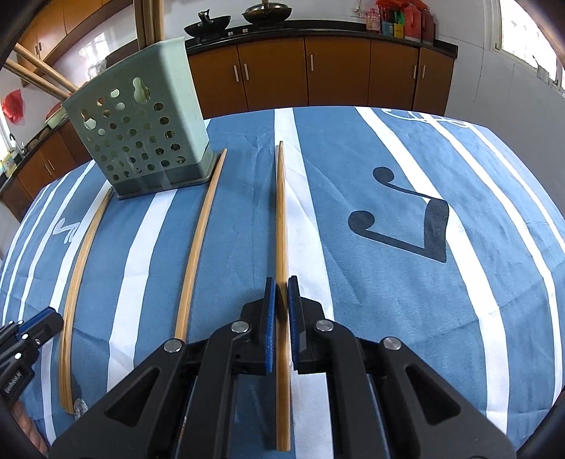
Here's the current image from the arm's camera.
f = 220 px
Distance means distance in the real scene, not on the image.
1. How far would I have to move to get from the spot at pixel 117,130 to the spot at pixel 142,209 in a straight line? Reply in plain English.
I get 3.4 inches.
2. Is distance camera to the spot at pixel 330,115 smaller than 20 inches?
Yep.
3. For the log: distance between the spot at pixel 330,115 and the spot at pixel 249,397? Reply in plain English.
About 13.1 inches.
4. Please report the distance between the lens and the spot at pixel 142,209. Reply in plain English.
It's about 7.6 inches away.
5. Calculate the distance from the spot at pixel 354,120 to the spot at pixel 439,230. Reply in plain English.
Just about 7.9 inches.
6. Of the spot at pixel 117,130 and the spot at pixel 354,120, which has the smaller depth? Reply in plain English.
I'd say the spot at pixel 117,130.
